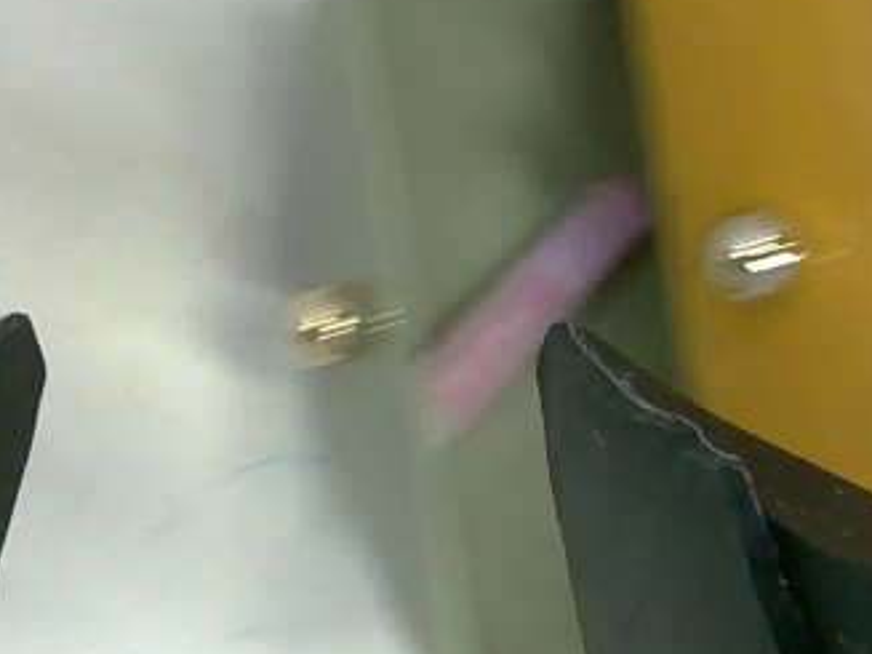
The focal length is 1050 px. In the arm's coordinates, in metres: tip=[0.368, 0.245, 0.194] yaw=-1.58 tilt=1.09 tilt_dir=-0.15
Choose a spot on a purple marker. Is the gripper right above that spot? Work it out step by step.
Purple marker: at (553, 281)
Spot straight below the gripper: (155, 388)
Error right in the image ≈ 0.113 m
Error up in the image ≈ 0.033 m
Image right, in the arm's axes = (cos(yaw), sin(yaw)) = (cos(-1.58), sin(-1.58)) = (-0.009, -1.000)
Image up, in the arm's axes = (-sin(yaw), cos(yaw)) = (1.000, -0.009)
Move = error right * image right + error up * image up = 0.113 * (-0.009, -1.000) + 0.033 * (1.000, -0.009) = (0.032, -0.113) m
New position = tip + move = (0.368, 0.245) + (0.032, -0.113) = (0.400, 0.132) m
Length of the move = sqrt(0.032^2 + (-0.113)^2) = 0.117 m
Lined up (within 0.02 m)? 0.117 >= 0.02, so no
